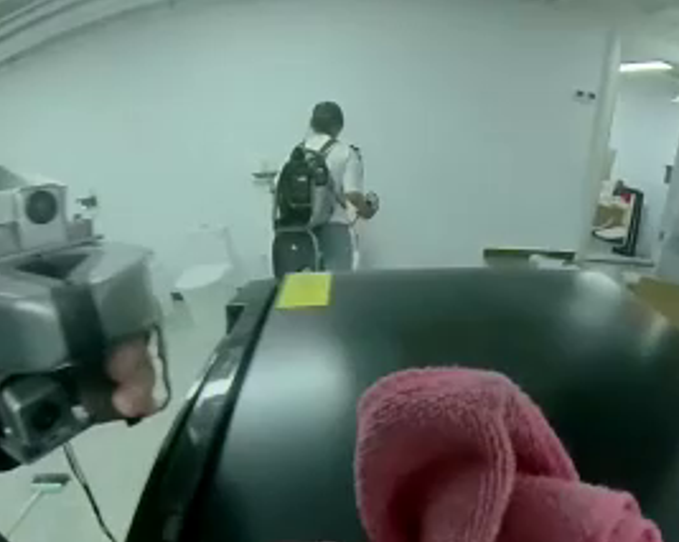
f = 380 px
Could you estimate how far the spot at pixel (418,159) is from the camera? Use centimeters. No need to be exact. 320 cm
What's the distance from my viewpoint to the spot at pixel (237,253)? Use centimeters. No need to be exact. 353 cm
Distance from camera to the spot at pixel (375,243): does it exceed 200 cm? yes
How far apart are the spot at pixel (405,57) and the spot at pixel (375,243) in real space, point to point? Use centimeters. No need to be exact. 152 cm
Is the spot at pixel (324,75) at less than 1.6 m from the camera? no
